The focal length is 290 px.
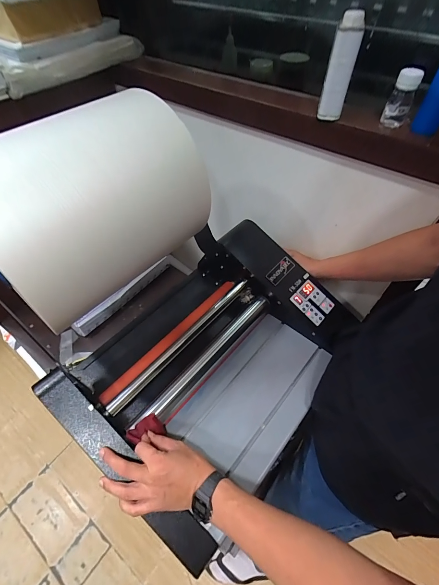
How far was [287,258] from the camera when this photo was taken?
67.4cm

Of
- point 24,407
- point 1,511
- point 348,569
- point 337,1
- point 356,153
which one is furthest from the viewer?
point 337,1

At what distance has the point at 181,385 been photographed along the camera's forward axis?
1.783 ft

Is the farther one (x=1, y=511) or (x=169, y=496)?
(x=1, y=511)

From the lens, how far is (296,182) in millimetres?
622

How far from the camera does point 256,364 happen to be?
61.7 cm

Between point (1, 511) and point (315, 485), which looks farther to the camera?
point (1, 511)

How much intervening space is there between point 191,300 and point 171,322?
0.081 metres

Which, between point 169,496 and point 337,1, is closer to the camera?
point 169,496

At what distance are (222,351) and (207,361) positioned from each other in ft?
0.130

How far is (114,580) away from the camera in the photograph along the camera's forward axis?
3.326 ft

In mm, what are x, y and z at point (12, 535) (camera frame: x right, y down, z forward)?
(-802, 943, 1089)

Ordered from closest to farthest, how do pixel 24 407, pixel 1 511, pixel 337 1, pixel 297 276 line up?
1. pixel 297 276
2. pixel 1 511
3. pixel 24 407
4. pixel 337 1

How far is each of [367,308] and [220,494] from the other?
56.4 centimetres

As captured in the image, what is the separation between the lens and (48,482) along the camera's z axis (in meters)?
1.191

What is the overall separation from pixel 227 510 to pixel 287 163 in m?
0.600

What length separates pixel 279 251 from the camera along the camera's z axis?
67.4 centimetres

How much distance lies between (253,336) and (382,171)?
400 mm

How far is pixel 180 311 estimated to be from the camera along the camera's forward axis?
0.716 m

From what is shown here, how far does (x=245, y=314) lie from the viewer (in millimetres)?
636

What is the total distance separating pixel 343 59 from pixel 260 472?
2.174 feet

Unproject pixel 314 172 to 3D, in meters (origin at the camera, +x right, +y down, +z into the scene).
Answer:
(0.186, -0.236, 0.574)

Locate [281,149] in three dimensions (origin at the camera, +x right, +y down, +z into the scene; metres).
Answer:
(0.121, -0.282, 0.574)
